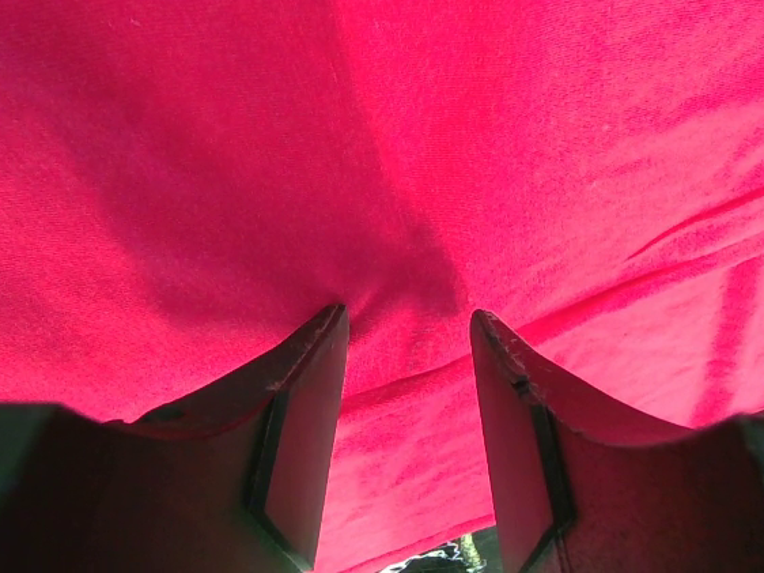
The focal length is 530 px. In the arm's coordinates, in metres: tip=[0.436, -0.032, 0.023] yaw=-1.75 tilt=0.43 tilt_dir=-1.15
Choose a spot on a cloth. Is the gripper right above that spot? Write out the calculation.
Cloth: pixel (570, 127)
Where the gripper would land: (396, 298)
Offset right in the picture ≈ 0.049 m
Offset up in the picture ≈ 0.048 m
Picture right, in the arm's axes = (cos(yaw), sin(yaw)) = (cos(-1.75), sin(-1.75)) = (-0.178, -0.984)
Picture up, in the arm's axes = (-sin(yaw), cos(yaw)) = (0.984, -0.178)
Move = offset right · picture right + offset up · picture up = 0.049 · (-0.178, -0.984) + 0.048 · (0.984, -0.178) = (0.039, -0.057) m
Goal = tip + move = (0.436, -0.032) + (0.039, -0.057) = (0.475, -0.089) m
Length of the move = √(0.039² + (-0.057)²) = 0.069 m
Lined up (within 0.02 m)? 0.069 ≥ 0.02, so no
